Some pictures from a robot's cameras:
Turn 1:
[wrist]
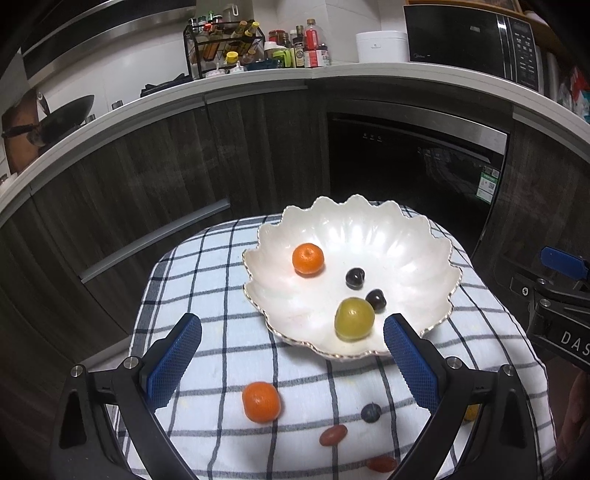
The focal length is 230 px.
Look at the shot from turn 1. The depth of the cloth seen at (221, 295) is 33 cm.
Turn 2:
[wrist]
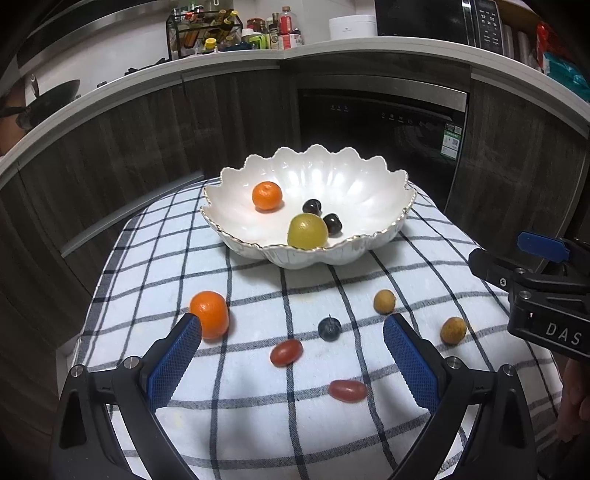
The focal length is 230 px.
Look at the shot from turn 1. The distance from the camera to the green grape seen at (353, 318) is 23 cm.
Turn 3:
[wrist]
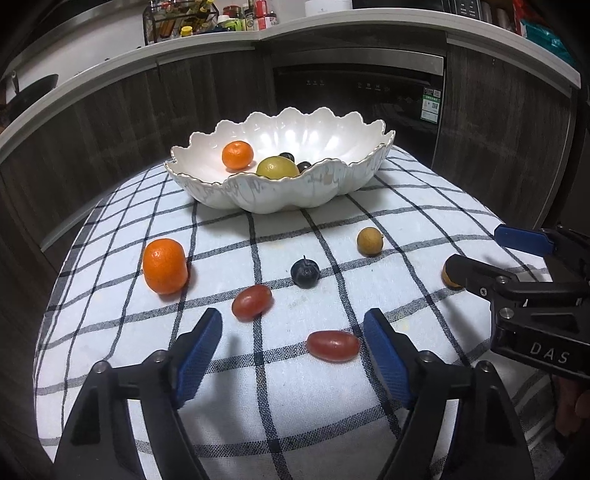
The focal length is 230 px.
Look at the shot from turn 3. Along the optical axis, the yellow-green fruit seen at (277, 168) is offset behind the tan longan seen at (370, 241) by 4 cm.
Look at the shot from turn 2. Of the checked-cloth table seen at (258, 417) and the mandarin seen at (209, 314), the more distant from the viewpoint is the mandarin.
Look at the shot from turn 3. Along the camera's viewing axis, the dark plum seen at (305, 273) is 16 cm out.
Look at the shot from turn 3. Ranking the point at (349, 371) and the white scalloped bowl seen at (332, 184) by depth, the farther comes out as the white scalloped bowl seen at (332, 184).
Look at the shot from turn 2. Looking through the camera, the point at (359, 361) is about 17 cm away.
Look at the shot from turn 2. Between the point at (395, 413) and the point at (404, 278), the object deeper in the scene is the point at (404, 278).
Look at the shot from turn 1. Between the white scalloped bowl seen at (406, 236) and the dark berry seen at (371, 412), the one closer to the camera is the dark berry.
